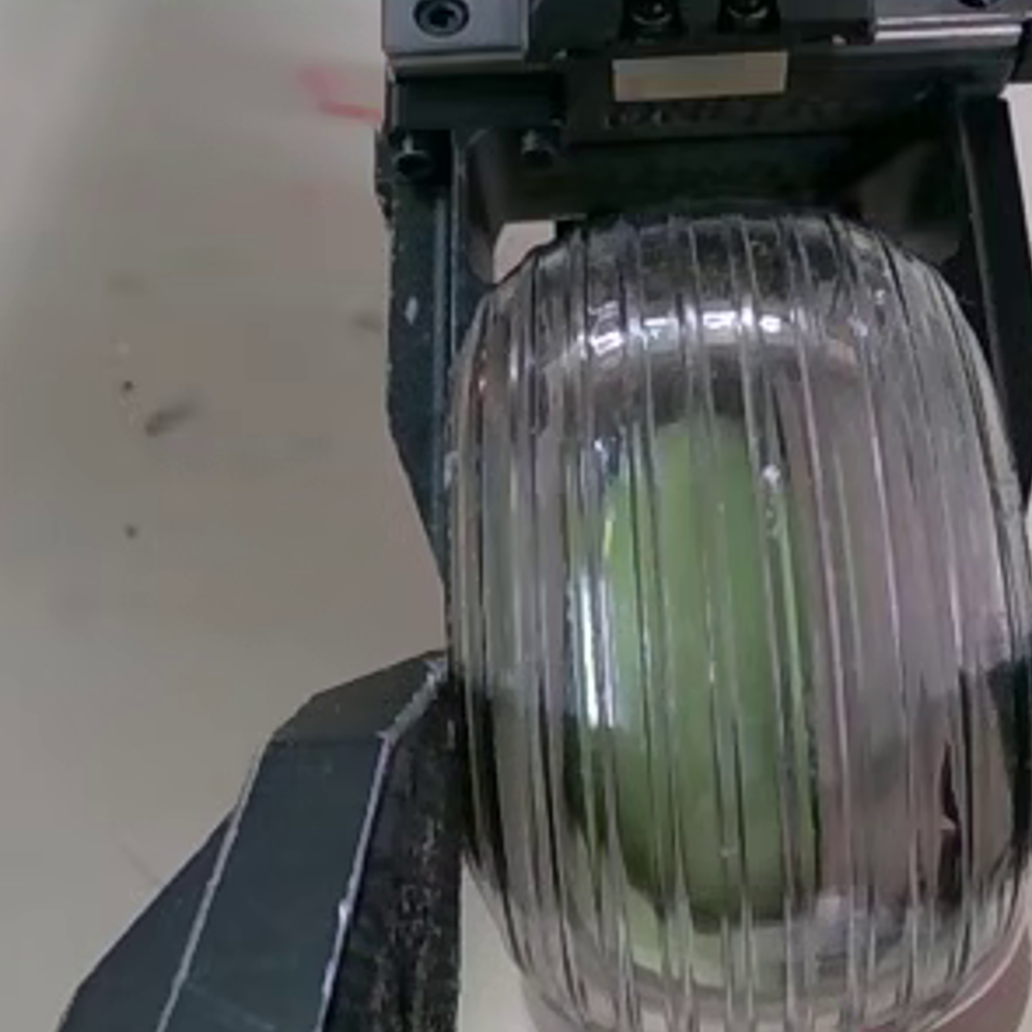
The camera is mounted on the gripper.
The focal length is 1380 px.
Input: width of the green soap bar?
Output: 13 mm
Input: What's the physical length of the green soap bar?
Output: 32 mm
